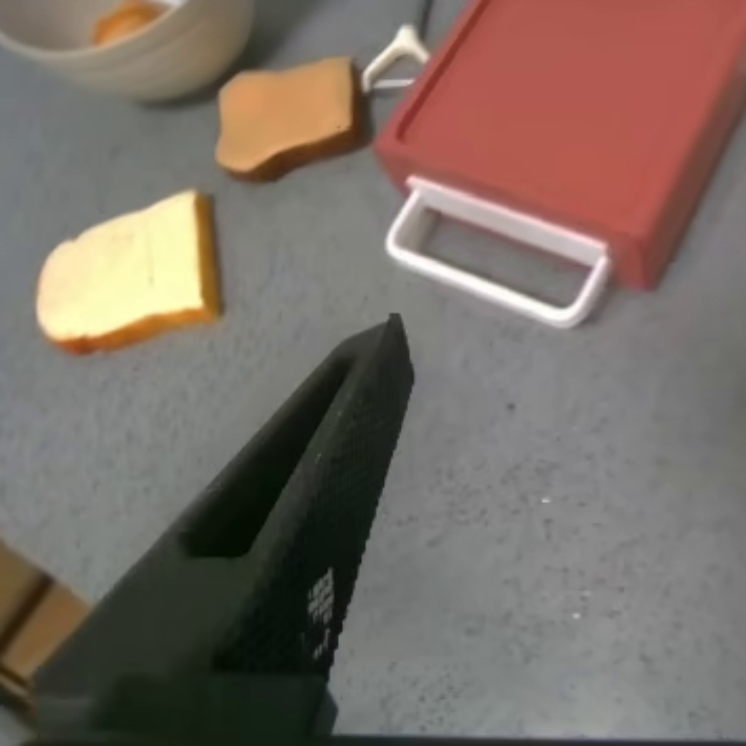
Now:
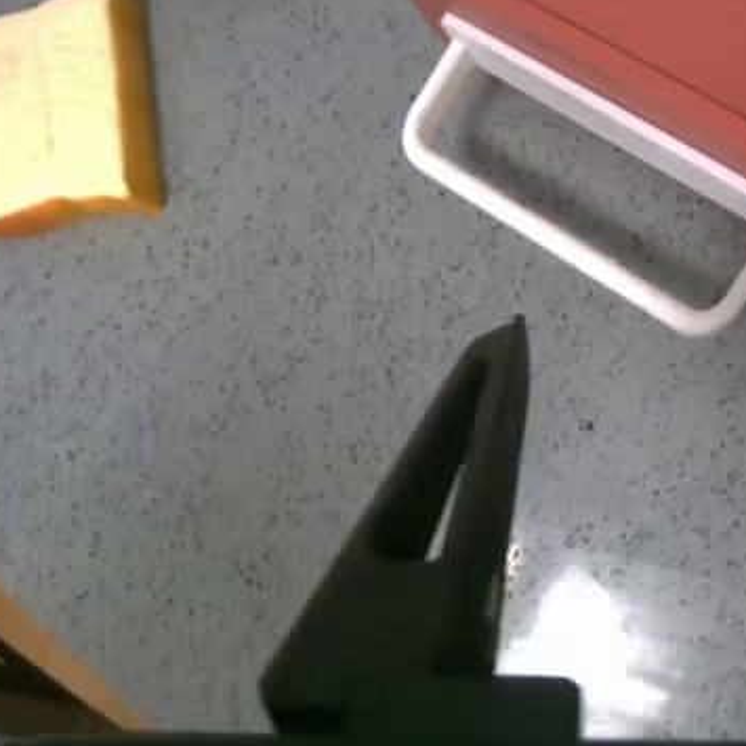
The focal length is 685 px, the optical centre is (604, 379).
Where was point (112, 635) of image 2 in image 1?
hidden
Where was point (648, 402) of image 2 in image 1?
[547, 385]
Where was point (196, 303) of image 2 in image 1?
[243, 372]
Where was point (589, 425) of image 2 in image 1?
[512, 406]
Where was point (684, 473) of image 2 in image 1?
[574, 424]
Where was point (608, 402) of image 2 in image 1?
[523, 390]
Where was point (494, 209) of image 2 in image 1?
[443, 273]
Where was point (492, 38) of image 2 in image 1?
[437, 184]
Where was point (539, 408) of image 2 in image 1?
[478, 400]
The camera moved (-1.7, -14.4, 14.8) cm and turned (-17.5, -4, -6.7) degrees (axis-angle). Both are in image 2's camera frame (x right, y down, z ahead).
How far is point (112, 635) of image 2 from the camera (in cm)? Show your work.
Match in image 1: hidden, so can't triangulate
Depth by eye ≈ 32.5 cm
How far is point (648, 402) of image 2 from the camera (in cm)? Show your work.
Match in image 1: (547, 385)
Lens distortion: small
Corrected for the turn = (547, 385) rotated by (17.5, 4, 6.7) degrees = (606, 166)
Parallax in y = 166 − 402 = -236 px
Pixels from centre = 166 − 379 = -213 px
Depth = (focal length × move down − pixels from centre × move ahead) ÷ parallax = (685 × (-14.4) − (-213) × 14.8) ÷ (-236) = (-9864 − (-3152.4)) ÷ (-236) = -6711.6 ÷ (-236) = 28.4 cm
